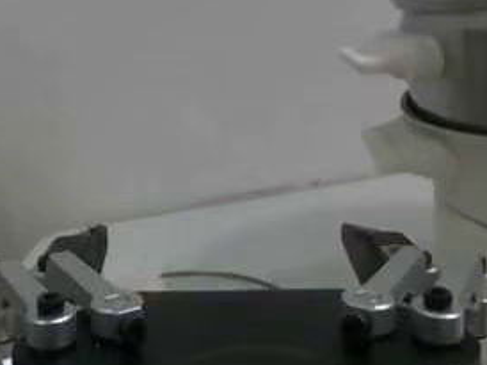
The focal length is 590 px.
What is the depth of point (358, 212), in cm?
60.4
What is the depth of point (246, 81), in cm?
70.1
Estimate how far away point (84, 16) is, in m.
0.706
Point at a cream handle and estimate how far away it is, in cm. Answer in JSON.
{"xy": [400, 54], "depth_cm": 33.0}
